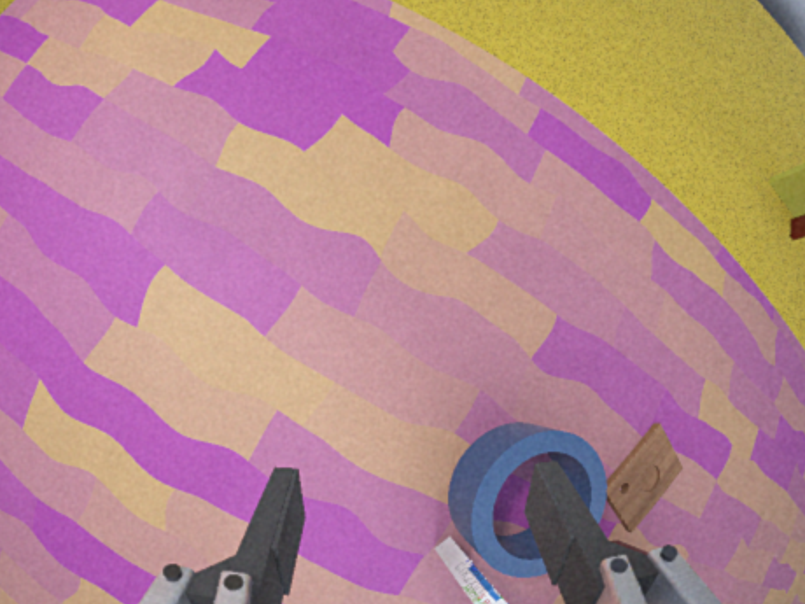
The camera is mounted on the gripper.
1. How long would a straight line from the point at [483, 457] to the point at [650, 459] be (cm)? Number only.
17.6
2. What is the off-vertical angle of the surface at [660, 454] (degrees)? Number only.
90
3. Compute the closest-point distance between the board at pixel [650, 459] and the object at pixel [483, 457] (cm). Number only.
3.1
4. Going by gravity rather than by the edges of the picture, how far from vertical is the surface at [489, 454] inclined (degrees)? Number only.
1
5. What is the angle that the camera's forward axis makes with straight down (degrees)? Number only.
14
